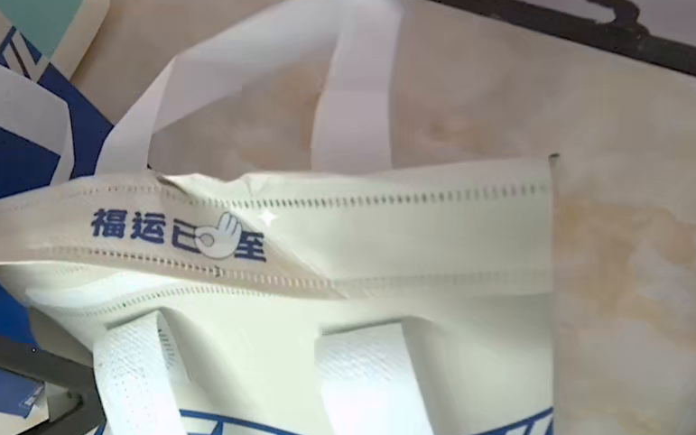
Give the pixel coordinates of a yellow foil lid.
no yellow foil lid visible
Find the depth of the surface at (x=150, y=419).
0.192 m
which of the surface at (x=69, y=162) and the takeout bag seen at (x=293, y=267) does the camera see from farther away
the surface at (x=69, y=162)
